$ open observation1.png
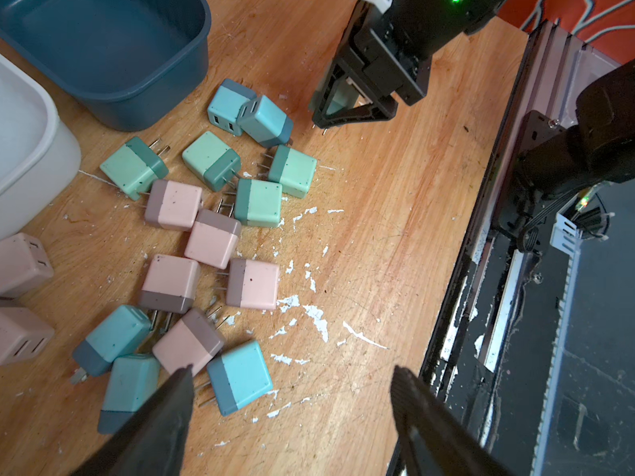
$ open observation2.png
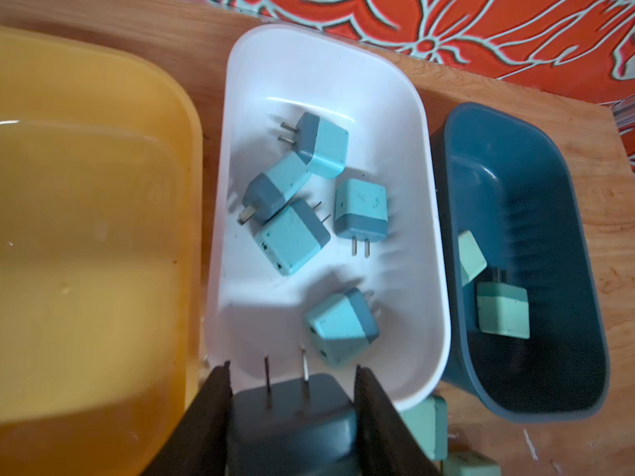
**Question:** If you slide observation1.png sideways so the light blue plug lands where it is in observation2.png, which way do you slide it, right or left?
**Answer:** right

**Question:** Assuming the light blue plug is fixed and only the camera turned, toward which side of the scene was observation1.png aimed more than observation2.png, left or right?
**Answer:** right

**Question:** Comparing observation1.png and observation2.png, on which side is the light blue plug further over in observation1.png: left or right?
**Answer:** left

